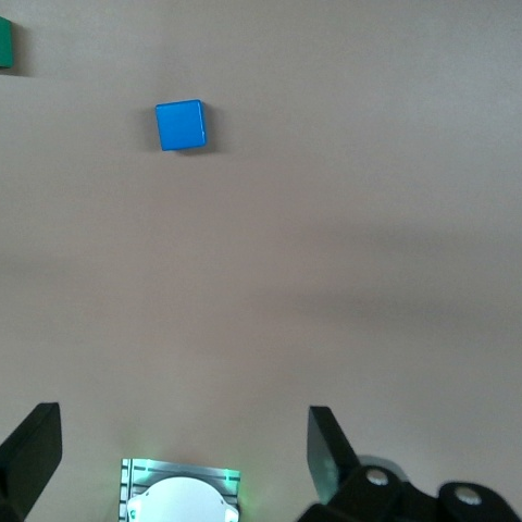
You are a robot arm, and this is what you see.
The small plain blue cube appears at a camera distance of 460 millimetres.
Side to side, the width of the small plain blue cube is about 52 millimetres.
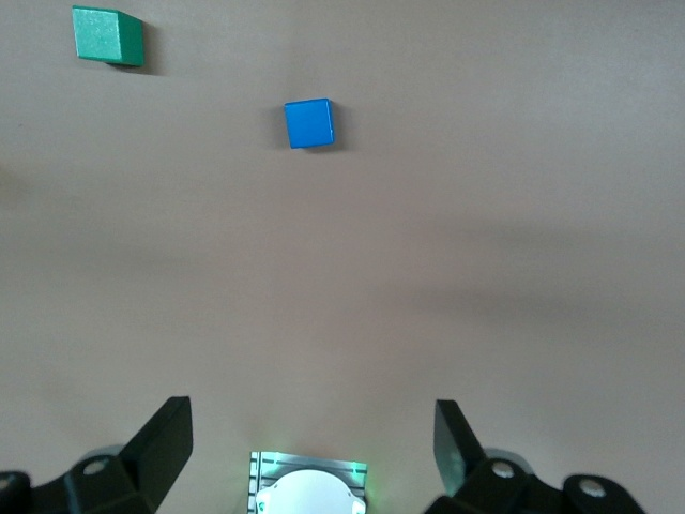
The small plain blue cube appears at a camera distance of 461 millimetres.
